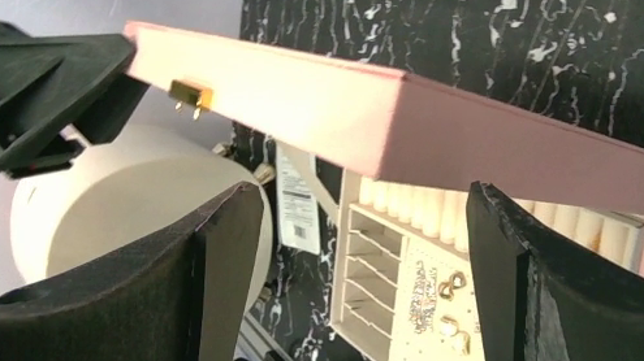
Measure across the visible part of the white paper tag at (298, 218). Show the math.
Physical span ≈ 9.3 cm
Endpoints: (295, 168), (300, 250)
Span in pixels = √((300 - 295)² + (250 - 168)²) = 82 px
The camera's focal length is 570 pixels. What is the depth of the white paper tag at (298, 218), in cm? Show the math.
Distance from the camera = focal length × physical span / span in pixels = 570 × 9.3 / 82 = 64.6 cm
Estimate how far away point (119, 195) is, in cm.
54.0
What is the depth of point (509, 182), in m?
0.180
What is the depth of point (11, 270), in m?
0.686
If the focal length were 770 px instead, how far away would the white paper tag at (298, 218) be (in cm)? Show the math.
Distance from the camera = focal length × physical span / span in pixels = 770 × 9.3 / 82 = 87.3 cm
